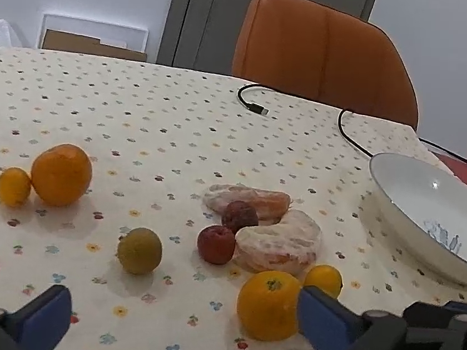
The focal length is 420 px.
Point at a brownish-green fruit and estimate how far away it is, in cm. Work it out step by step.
Location: (140, 250)
Endpoints: (139, 227), (139, 275)
Apparent span = 275 - 227 = 48 px
Physical span ≈ 2.7 cm
Depth = focal length · physical span / apparent span = 420 · 2.7 / 48 = 23.6 cm
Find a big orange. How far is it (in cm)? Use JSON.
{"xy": [62, 174], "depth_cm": 25.2}
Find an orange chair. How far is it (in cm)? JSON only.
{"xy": [323, 60], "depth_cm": 77.2}
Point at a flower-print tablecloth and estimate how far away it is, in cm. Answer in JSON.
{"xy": [91, 111], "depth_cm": 40.1}
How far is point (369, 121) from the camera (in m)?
0.621
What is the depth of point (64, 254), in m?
0.232
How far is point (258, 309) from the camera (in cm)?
20.6
